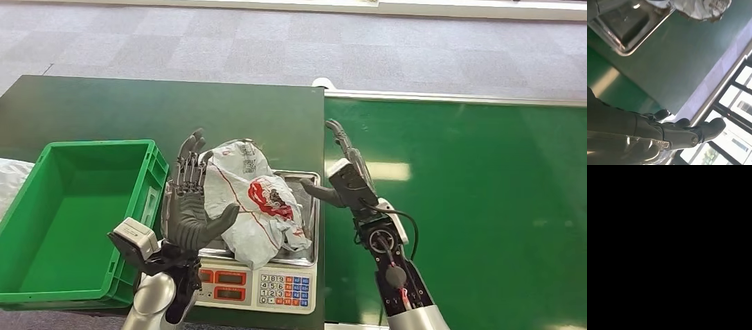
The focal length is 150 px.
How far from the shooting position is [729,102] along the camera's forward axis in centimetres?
253.8

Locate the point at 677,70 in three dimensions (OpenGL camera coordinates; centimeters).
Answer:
(2.5, 3.5, -42.9)

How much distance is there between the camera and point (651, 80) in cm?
37.7

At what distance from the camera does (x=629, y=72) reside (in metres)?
0.323

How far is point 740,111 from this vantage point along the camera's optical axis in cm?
240.3

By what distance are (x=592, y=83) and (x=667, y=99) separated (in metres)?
0.219

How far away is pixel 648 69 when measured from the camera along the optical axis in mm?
355

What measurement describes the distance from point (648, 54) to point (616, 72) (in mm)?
77

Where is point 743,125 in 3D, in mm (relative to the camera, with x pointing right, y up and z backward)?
(1192, -698, -2270)

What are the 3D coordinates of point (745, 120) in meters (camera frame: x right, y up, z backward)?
(1.243, -0.626, -2.288)

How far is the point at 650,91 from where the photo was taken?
0.393 metres

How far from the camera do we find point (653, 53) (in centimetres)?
34.3

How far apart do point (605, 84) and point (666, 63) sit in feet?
0.492

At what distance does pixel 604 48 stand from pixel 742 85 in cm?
267.0

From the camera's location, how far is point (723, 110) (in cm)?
248.7

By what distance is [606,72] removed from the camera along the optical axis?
12.37 inches

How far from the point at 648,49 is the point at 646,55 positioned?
0.013m
